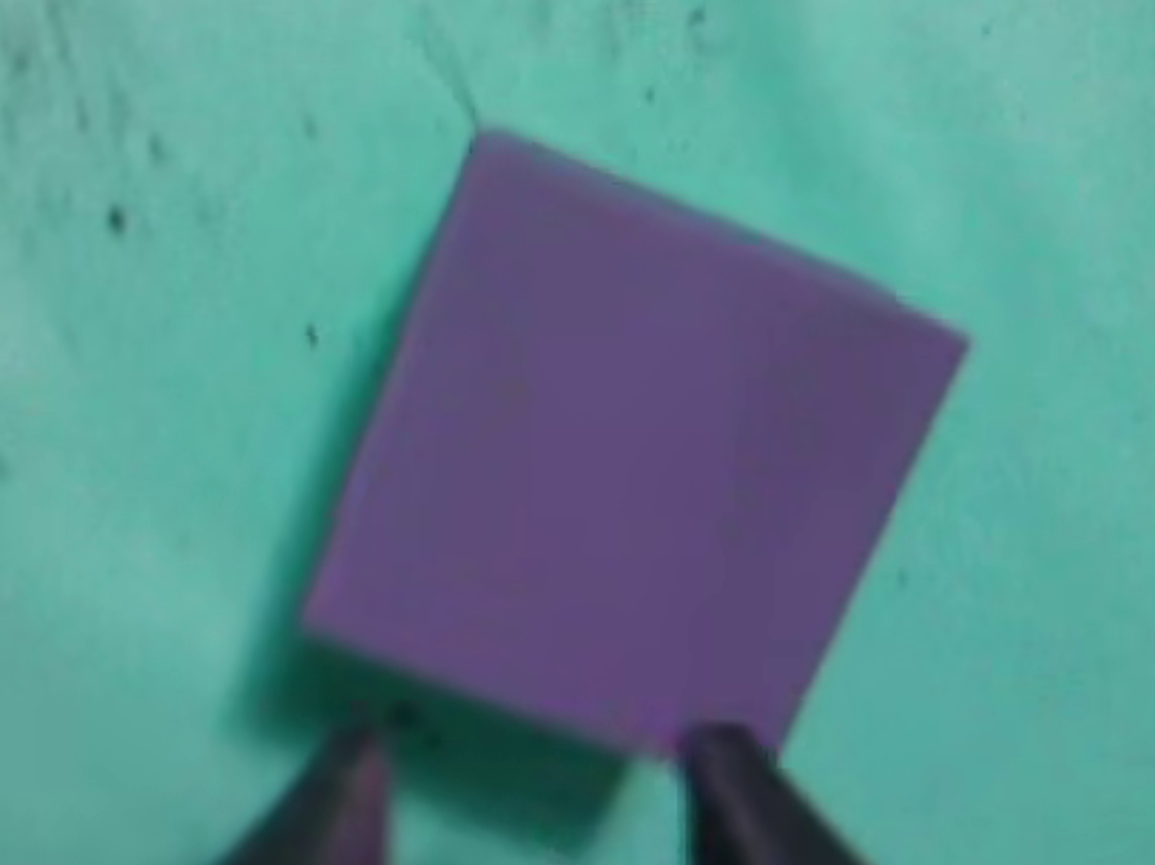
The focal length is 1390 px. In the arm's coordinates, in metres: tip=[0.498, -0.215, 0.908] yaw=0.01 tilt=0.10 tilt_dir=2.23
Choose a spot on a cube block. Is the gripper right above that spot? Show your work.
Cube block: at (632, 490)
Where the gripper would land: (538, 551)
Error right in the picture ≈ 0.010 m
Error up in the picture ≈ 0.006 m
Picture right, in the arm's axes = (cos(yaw), sin(yaw)) = (cos(0.01), sin(0.01)) = (1.000, 0.010)
Picture up, in the arm's axes = (-sin(yaw), cos(yaw)) = (-0.010, 1.000)
Move = error right × picture right + error up × picture up = 0.010 × (1.000, 0.010) + 0.006 × (-0.010, 1.000) = (0.010, 0.006) m
New position = tip + move = (0.498, -0.215) + (0.010, 0.006) = (0.508, -0.209) m
Length of the move = √(0.010² + 0.006²) = 0.012 m
Lined up (within 0.02 m)? 0.012 < 0.02, so yes
